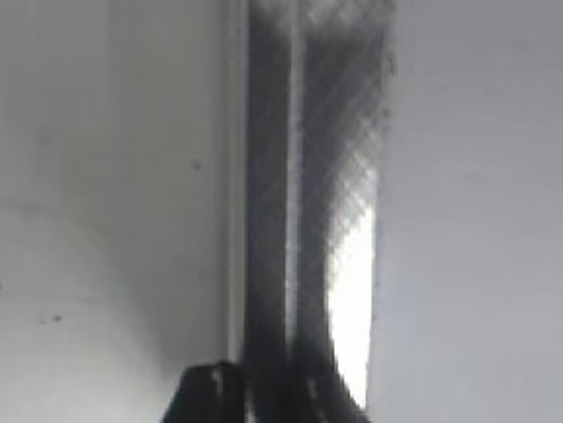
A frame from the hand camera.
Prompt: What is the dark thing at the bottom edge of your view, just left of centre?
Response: Probably the tips of your gripper

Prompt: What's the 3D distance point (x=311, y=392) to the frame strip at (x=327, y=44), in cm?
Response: 3.9

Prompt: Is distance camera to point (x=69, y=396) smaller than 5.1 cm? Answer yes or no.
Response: No.

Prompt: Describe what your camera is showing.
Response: A blurry close-up shows a shiny, metallic-looking strip with a raised ridge running vertically between two pale grey surfaces, with what look like black gripper tips at the bottom.

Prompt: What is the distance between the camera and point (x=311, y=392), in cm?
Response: 10.8

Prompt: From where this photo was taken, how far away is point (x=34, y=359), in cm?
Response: 12.2

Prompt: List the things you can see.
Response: Shiny metal-looking strip, pale flat surfaces, black gripper tips

